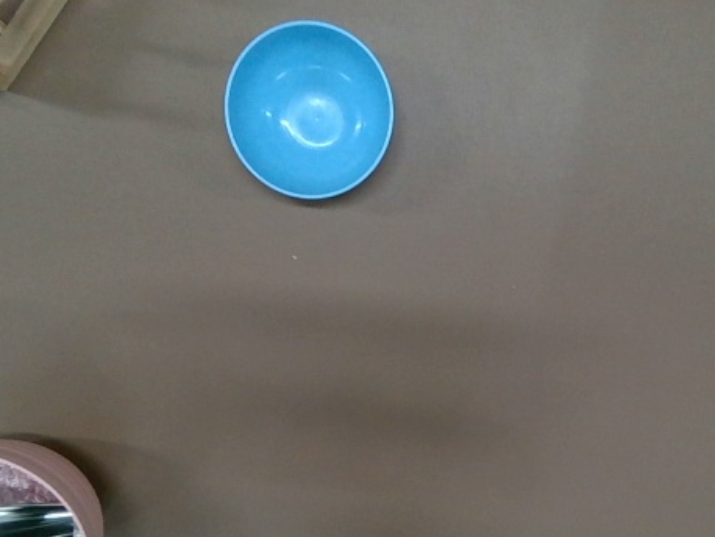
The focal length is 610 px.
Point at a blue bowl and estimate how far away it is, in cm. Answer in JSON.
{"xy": [309, 106], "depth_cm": 51.3}
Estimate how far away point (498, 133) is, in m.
0.533
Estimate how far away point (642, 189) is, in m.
0.547
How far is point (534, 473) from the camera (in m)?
0.621
